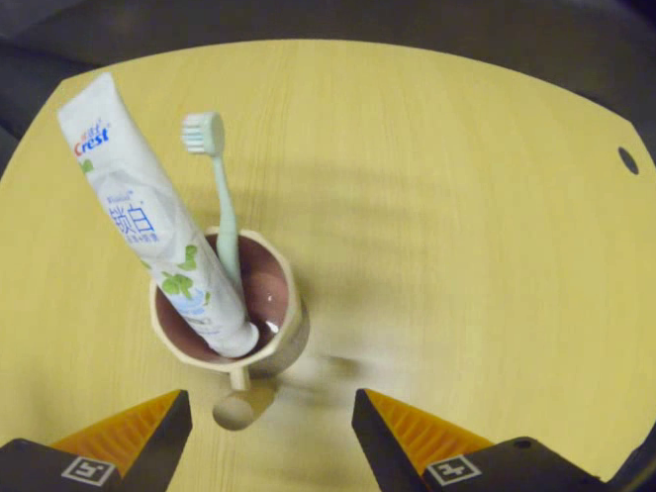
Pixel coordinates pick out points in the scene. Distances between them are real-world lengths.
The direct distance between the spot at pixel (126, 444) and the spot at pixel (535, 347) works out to 12.9 in.
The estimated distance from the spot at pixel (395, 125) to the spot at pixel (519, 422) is 14.3 in.
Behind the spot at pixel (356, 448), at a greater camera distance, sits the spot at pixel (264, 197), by 3.2 in.
